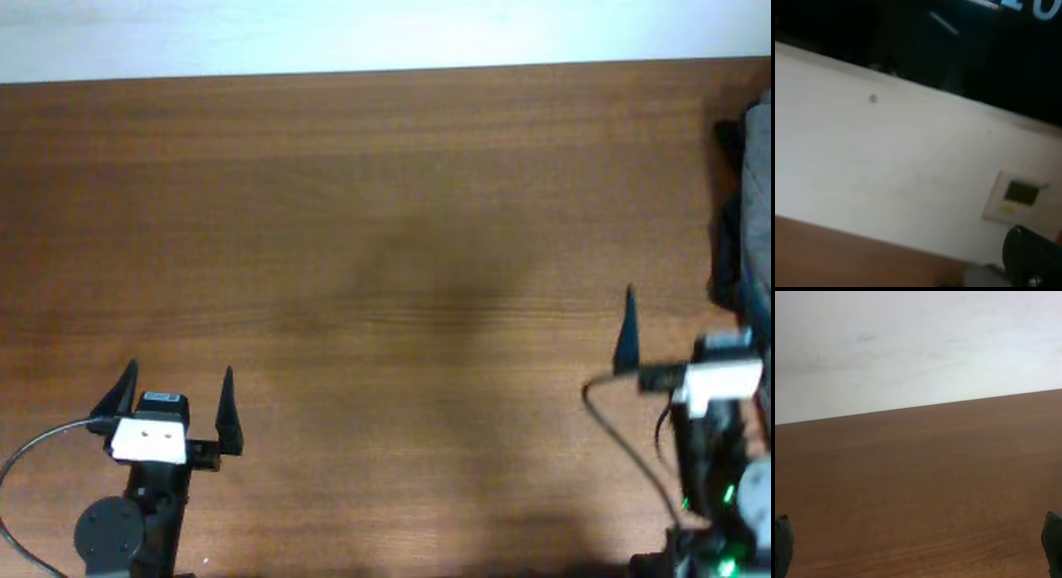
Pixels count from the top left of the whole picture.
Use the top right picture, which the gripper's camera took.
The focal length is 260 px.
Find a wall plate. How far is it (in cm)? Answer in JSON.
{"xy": [1021, 195], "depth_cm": 64.9}
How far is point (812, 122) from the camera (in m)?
0.586
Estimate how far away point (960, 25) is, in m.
0.532
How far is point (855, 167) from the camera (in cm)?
61.4
